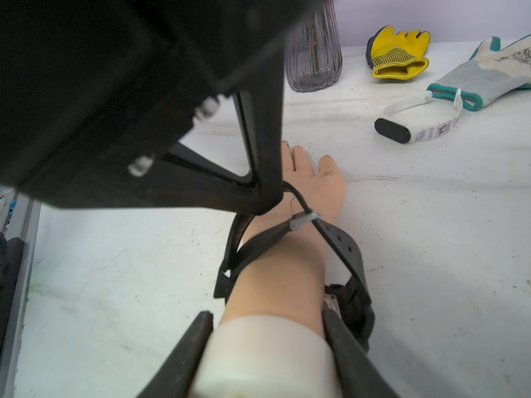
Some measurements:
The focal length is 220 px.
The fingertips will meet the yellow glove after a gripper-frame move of 0.202 meters right, 0.115 meters up and 0.342 meters forward.
